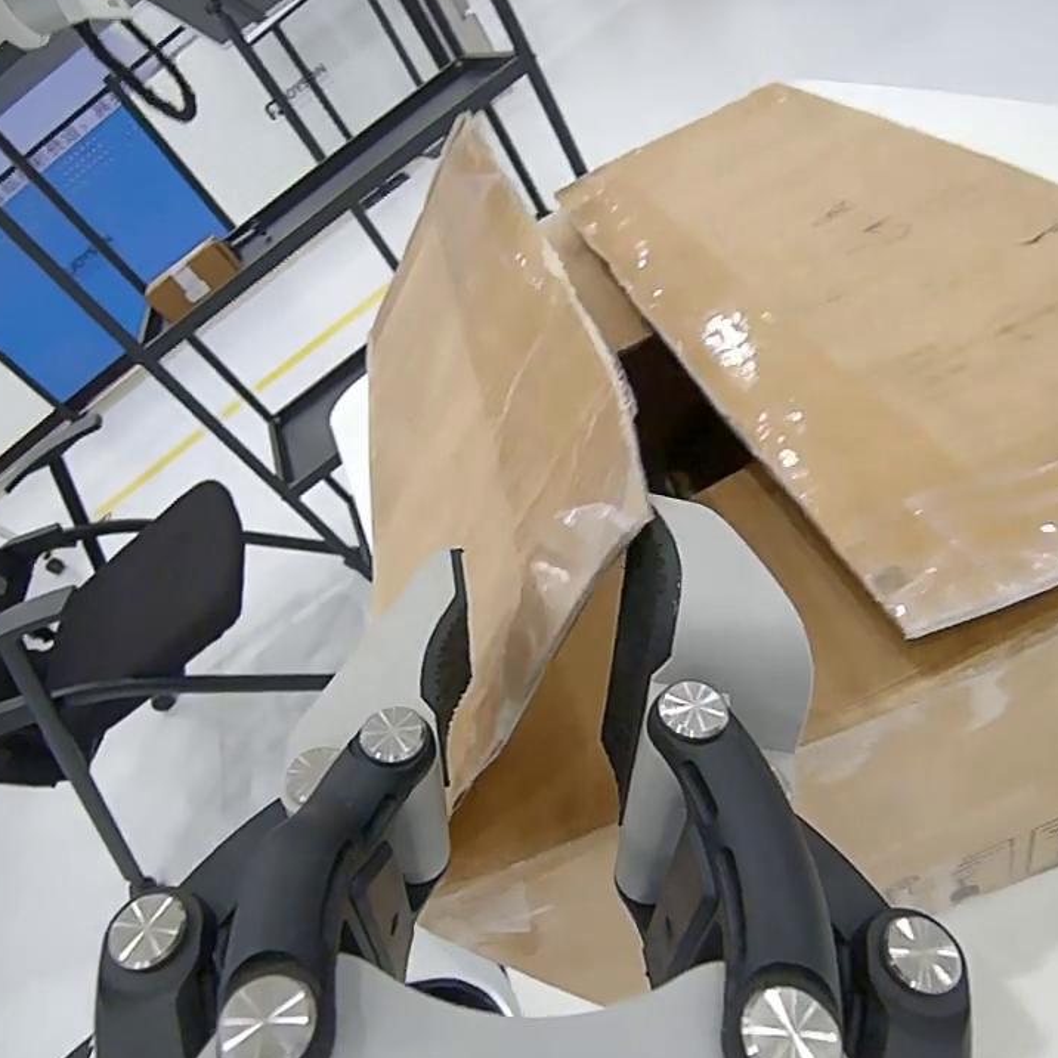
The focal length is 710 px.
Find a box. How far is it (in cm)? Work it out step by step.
Pixel: (210, 266)
Endpoints: (153, 311), (230, 248)
Apparent span = √((230 - 153)² + (311 - 248)²) = 99 px
Actual span ≈ 16.6 cm
Depth = focal length × actual span / apparent span = 710 × 16.6 / 99 = 119.1 cm
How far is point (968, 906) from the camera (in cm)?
23.7
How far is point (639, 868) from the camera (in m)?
0.090
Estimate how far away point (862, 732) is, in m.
0.142
